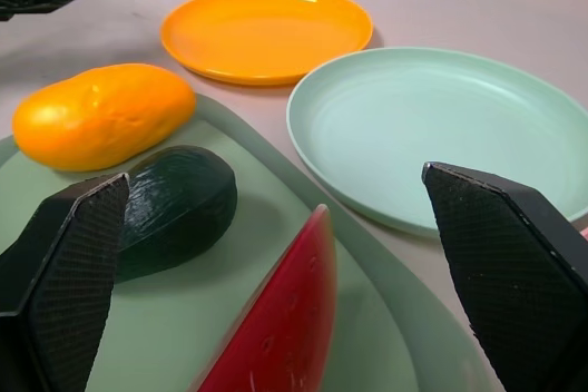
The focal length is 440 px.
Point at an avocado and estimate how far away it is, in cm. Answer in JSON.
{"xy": [180, 208], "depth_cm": 20.1}
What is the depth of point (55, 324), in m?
0.06
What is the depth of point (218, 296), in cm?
20.5
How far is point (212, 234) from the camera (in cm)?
21.2
